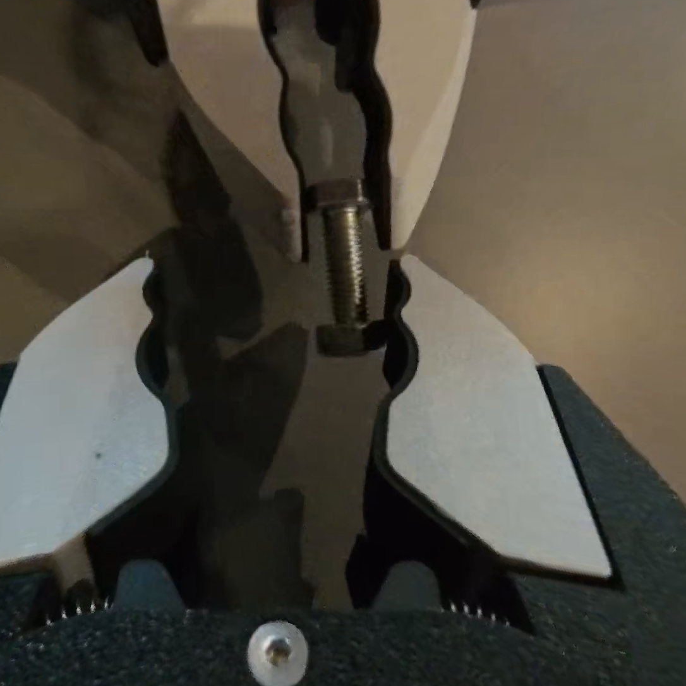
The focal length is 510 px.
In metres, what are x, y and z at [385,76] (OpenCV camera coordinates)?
(0.008, -0.060, 0.111)

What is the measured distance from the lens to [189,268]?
162 mm

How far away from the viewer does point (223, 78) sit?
103mm

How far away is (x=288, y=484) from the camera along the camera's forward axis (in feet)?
0.514

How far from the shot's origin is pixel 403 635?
0.175 ft

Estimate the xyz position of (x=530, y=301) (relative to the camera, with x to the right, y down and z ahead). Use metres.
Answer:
(0.065, -0.017, 0.195)

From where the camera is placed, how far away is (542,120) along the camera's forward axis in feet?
0.713

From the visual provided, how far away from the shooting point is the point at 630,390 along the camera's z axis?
0.197 m

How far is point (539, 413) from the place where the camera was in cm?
8.5

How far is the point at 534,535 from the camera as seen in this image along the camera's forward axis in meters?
0.068

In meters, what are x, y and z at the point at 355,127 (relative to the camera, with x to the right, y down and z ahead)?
(0.003, -0.085, 0.193)

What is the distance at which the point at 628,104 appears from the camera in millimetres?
232
